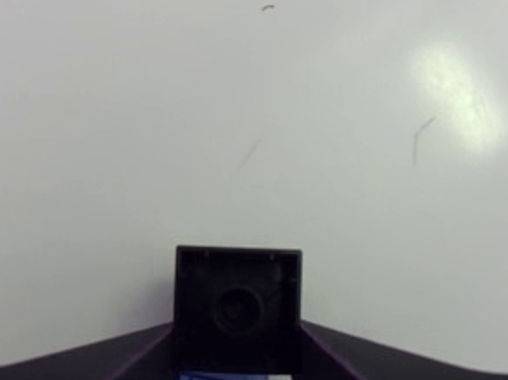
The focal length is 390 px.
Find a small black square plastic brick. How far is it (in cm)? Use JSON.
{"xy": [237, 284], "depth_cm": 10.1}
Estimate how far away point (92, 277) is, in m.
0.130
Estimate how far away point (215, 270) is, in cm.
10.3
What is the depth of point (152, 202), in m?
0.132
